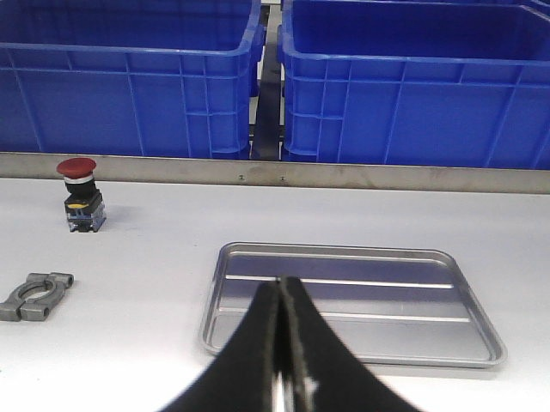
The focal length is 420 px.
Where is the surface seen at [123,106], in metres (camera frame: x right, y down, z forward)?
(-0.190, -0.115, 0.542)

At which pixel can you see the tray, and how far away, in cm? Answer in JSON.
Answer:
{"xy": [352, 300], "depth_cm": 37.9}

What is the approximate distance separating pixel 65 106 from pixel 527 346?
56.2 cm

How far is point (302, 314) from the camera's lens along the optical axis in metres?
0.092

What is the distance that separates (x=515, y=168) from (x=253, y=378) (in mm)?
602

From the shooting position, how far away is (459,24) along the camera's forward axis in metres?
0.759

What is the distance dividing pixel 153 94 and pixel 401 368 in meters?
0.414

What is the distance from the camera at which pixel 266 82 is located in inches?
32.23

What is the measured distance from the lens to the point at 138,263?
424 mm

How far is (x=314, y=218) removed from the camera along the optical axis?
512 mm

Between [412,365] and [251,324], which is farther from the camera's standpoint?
[412,365]

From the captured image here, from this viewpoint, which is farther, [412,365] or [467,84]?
[467,84]

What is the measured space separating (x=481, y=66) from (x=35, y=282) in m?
0.517

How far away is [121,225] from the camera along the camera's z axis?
487mm

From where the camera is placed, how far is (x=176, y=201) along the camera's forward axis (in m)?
0.540

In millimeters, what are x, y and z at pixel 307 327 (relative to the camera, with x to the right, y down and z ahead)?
(7, 27, 87)

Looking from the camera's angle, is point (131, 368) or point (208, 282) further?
point (208, 282)

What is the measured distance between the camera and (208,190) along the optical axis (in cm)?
57.2
